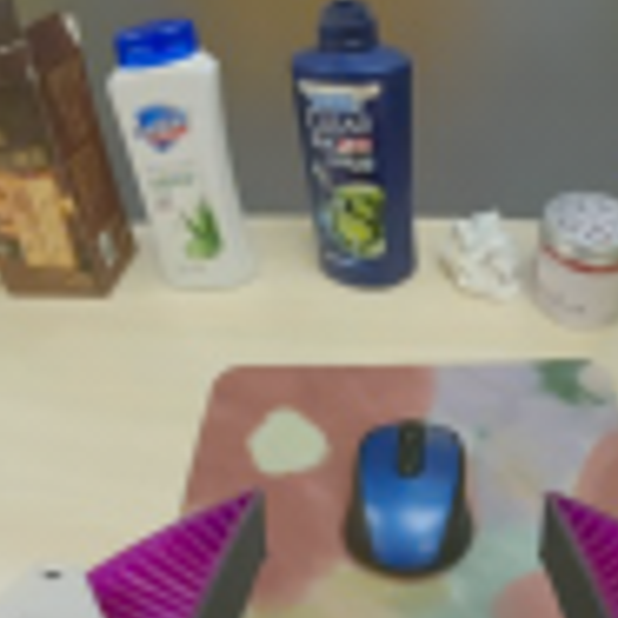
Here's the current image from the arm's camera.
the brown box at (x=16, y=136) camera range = 0.373 m
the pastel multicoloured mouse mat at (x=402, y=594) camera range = 0.255 m
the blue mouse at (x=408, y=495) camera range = 0.261 m
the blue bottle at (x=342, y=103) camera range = 0.336 m
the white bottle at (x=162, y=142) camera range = 0.376 m
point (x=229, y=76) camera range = 0.545 m
